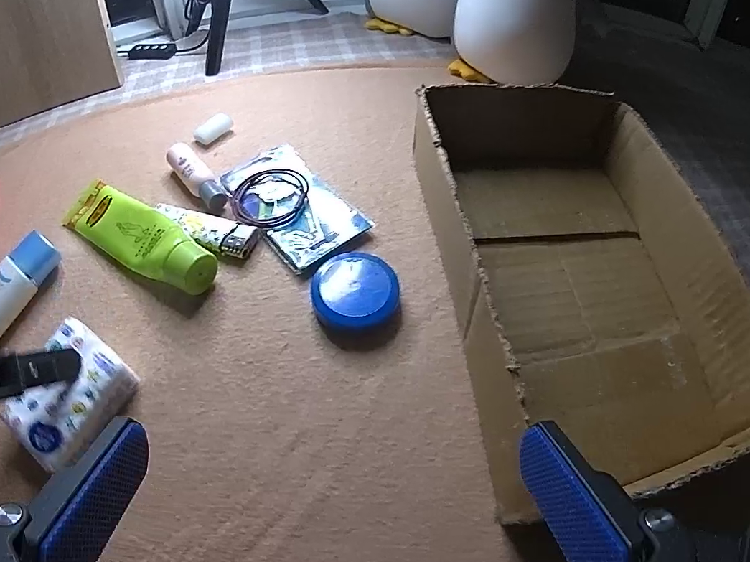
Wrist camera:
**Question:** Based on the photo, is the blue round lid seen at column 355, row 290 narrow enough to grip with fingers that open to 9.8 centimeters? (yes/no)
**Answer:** yes

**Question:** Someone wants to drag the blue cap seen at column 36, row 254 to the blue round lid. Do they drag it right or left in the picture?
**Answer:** right

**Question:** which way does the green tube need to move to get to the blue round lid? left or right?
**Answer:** right

